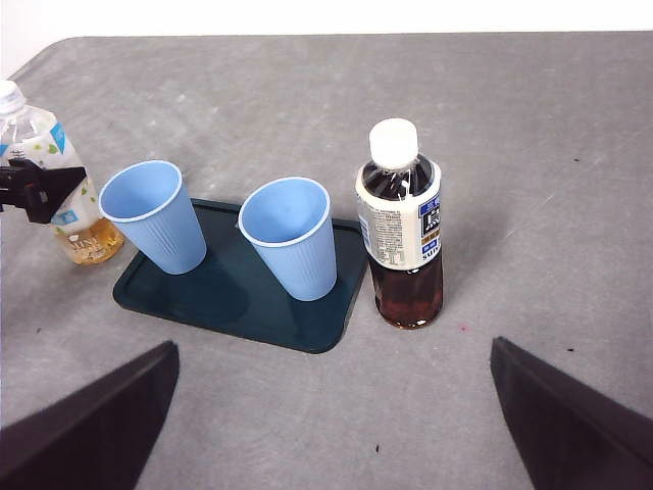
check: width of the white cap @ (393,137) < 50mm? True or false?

true

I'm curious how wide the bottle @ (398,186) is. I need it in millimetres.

That'd be about 57mm.

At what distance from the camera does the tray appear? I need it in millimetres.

Around 482mm.

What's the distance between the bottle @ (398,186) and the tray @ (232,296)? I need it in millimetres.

Best guess: 250mm.

